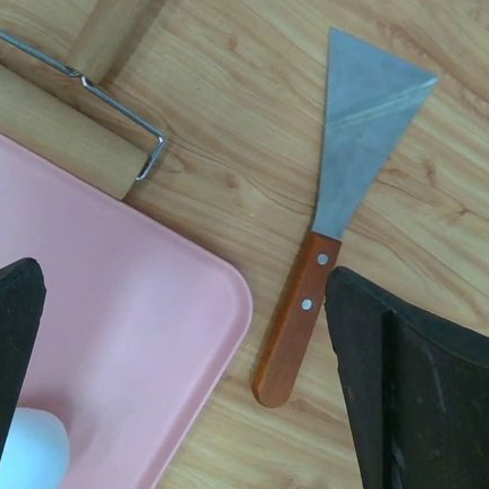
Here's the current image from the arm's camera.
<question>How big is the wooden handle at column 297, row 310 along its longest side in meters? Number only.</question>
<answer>0.114</answer>
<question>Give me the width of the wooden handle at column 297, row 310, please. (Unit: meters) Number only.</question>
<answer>0.025</answer>
